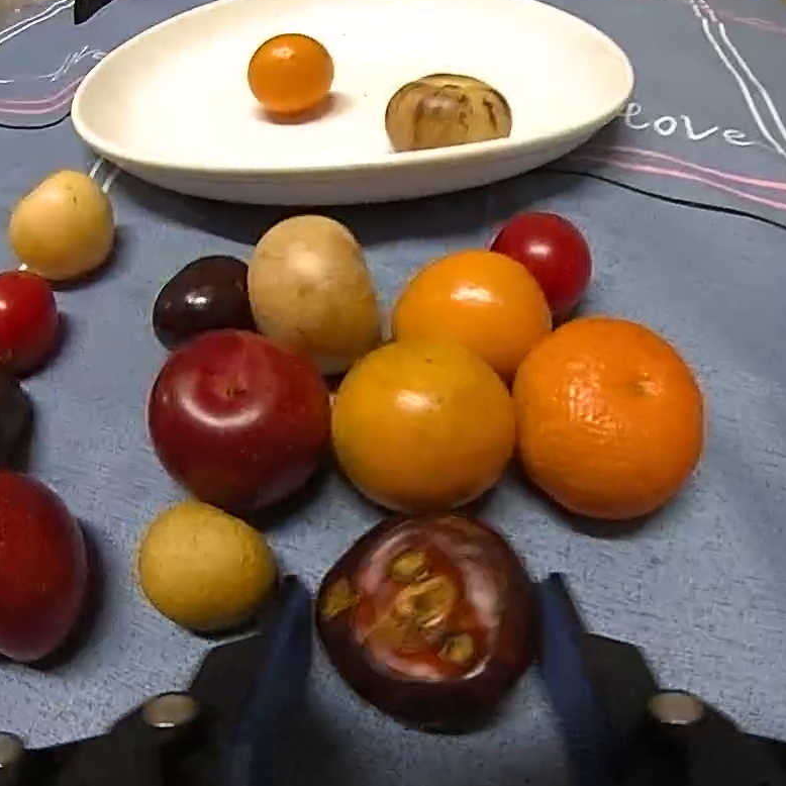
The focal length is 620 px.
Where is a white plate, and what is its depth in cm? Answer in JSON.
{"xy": [168, 105], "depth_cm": 25.6}
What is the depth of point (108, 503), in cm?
13.8
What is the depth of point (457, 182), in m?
0.189
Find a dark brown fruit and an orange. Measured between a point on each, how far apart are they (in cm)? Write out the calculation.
Dark brown fruit: at (425, 611), depth ≈ 10.7 cm
Orange: at (611, 406), depth ≈ 12.0 cm
Offset in the image plane ≈ 5.2 cm
Depth offset = 12.0 - 10.7 = 1.3 cm
Distance = √(offset in the image plane² + depth offset²) = √(5.2² + 1.3²) = 5.4 cm
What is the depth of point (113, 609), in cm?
12.2
